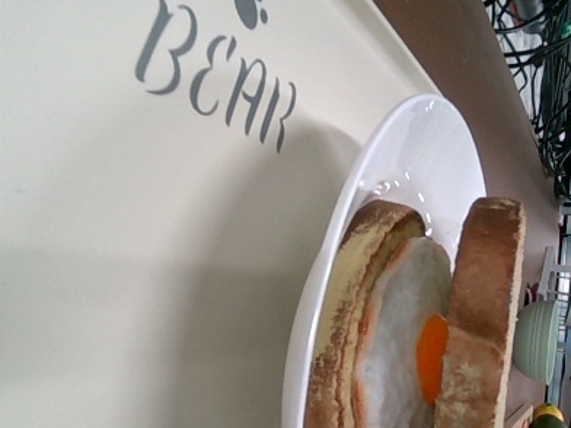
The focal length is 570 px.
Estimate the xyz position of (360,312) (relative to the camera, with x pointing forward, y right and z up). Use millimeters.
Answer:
(177, 24, -31)

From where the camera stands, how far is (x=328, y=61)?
0.833ft

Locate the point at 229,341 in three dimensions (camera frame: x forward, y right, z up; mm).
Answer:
(198, -19, -45)

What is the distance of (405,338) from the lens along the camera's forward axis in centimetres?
18.5

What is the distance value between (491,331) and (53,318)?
118 mm

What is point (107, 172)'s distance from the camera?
0.15 m

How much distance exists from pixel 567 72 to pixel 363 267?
0.94 metres

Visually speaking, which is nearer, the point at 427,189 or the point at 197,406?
the point at 197,406

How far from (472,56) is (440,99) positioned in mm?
316

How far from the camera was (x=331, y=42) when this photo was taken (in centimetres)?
25.6

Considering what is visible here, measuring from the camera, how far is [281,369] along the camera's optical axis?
0.23 metres

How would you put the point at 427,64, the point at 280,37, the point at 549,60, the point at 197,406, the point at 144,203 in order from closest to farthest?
the point at 144,203, the point at 197,406, the point at 280,37, the point at 427,64, the point at 549,60

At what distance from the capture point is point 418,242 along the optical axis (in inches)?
7.92

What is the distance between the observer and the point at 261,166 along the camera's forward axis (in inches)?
8.35

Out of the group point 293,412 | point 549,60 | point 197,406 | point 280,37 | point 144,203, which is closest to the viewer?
point 293,412

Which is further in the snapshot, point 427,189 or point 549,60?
point 549,60

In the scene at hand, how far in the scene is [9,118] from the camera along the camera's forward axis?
12.9cm

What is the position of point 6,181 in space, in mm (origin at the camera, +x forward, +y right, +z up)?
(129, -60, 7)

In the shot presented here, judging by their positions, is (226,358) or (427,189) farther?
(427,189)

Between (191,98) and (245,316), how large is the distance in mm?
79

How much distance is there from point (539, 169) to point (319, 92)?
2.579ft

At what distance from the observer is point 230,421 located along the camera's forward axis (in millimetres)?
199

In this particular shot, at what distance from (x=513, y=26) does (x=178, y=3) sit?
1.772 feet
